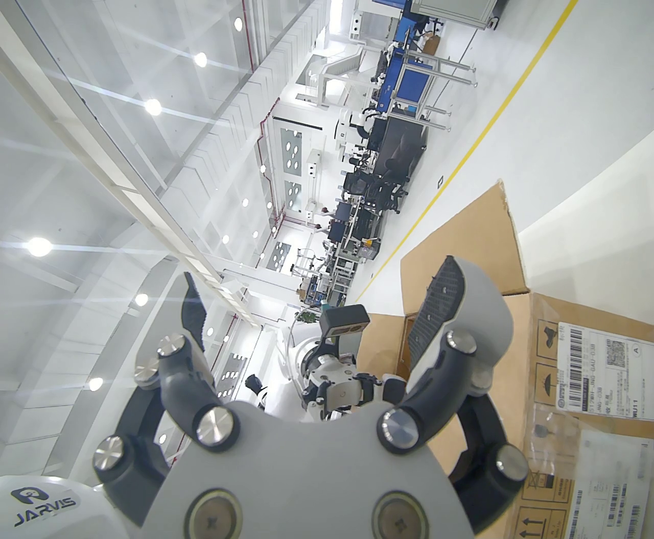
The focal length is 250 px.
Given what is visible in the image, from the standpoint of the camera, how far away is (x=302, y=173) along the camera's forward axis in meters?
6.466

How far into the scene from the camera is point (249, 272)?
22.633 ft

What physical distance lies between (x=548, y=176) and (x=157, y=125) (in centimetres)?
482.9

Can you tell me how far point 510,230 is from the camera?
0.230m

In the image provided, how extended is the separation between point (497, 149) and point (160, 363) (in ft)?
7.915

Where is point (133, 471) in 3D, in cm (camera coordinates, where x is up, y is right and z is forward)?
(-5.2, -4.6, 5.4)

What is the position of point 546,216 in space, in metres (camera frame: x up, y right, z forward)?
(0.077, 0.389, 0.396)

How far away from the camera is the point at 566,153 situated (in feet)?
3.737

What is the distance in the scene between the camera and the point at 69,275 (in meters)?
3.638

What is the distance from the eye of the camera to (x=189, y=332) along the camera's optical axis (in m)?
0.087

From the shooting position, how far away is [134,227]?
425.5cm

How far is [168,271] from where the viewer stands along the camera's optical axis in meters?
5.092

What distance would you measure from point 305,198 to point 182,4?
4.443m

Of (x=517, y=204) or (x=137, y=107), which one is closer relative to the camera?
(x=517, y=204)

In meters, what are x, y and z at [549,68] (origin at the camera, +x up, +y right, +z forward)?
(1.270, 1.502, 1.407)

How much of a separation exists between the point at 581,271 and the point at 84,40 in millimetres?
4297

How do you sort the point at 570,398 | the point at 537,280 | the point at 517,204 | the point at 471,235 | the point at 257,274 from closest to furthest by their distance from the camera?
the point at 570,398
the point at 471,235
the point at 537,280
the point at 517,204
the point at 257,274

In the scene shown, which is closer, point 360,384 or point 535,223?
point 360,384

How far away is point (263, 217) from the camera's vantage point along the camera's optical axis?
716.0cm

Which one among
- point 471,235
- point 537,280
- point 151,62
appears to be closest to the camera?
point 471,235

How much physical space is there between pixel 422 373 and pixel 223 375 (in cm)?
801.7

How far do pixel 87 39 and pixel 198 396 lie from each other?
4192 millimetres

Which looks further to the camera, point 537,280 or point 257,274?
point 257,274
